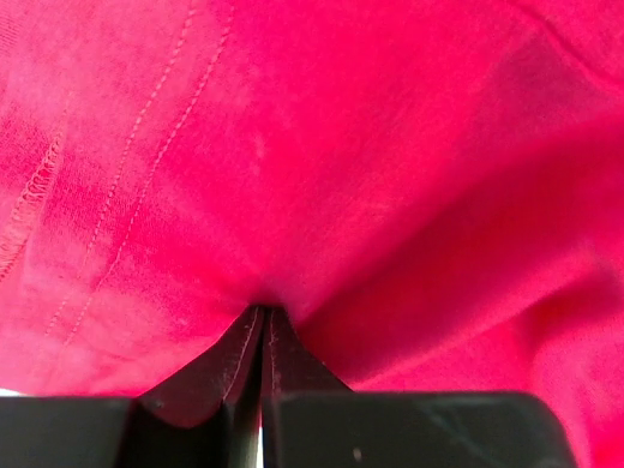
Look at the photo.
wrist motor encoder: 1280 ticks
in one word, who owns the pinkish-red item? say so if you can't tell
unknown

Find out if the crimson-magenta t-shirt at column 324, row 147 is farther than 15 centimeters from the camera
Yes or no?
no

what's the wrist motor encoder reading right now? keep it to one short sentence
the wrist motor encoder reads 1280 ticks.

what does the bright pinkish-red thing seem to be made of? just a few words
soft woven or knit fabric

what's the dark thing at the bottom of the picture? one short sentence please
it's the robot's gripper, with its fingers closed together.

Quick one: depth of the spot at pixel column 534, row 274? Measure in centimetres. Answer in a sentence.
The scene depth at the spot at pixel column 534, row 274 is 10.8 centimeters.

